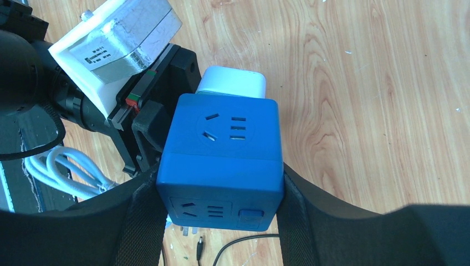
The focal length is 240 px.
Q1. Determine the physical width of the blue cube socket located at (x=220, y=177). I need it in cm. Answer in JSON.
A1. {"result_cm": 5.6}

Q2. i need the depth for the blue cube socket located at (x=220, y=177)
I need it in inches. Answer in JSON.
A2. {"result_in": 4.2}

